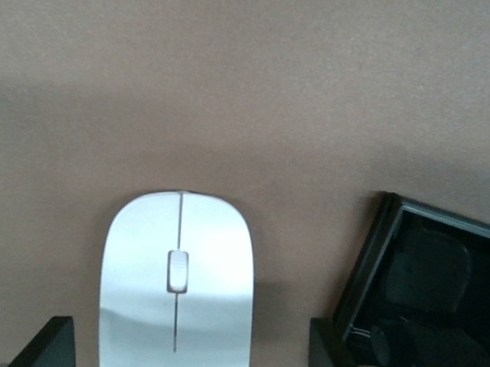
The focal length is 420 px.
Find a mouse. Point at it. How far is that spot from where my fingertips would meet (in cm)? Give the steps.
Where the fingertips would meet: pixel (191, 346), depth ≈ 16.4 cm
Mouse: pixel (177, 265), depth ≈ 15.2 cm
Forward = object depth - fingertip depth = 15.2 - 16.4 = -1.2 cm
Right of the fingertips ≈ -0.4 cm
Down from the fingertips ≈ -3.4 cm
Straight-line distance = √(forward² + right² + down²) = √((-1.2)² + (-0.4)² + (-3.4)²) = 3.6 cm
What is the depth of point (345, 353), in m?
0.128
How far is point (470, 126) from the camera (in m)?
0.164
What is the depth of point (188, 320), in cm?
15.5
